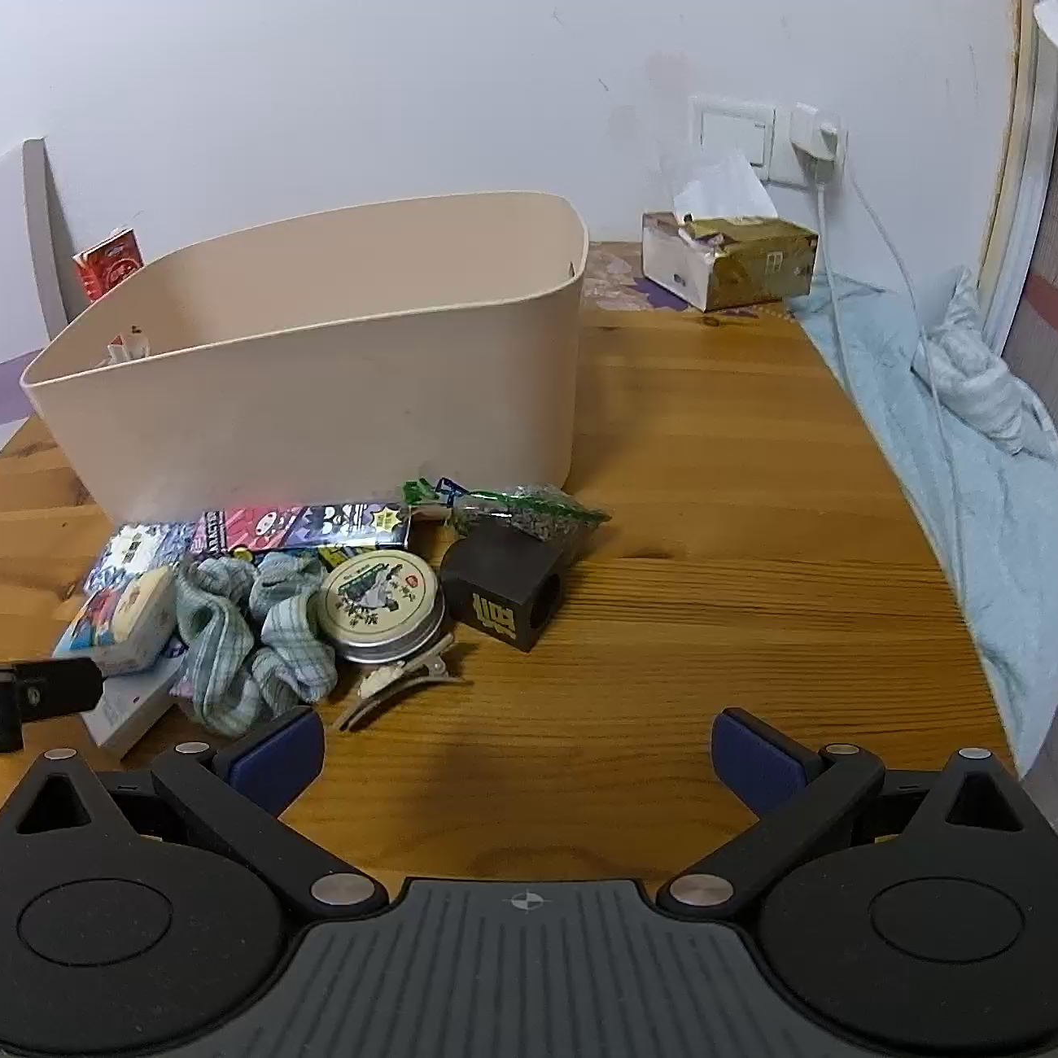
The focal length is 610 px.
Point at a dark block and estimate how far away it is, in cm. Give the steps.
Position in the image: (501, 578)
Opposite edges: (490, 635), (512, 528)
Size in the image = √((512 - 490)² + (635 - 528)²) = 109 px
Actual size ≈ 4.4 cm
Distance = focal length · actual size / size in the image = 610 · 4.4 / 109 = 24.6 cm
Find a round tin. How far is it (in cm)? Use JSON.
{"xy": [379, 608], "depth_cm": 23.9}
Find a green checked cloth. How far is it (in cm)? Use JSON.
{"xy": [239, 684], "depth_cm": 20.7}
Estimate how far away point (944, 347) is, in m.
0.505
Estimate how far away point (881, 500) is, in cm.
30.2
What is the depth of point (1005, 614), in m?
0.389
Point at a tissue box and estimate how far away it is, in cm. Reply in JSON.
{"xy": [719, 262], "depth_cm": 42.6}
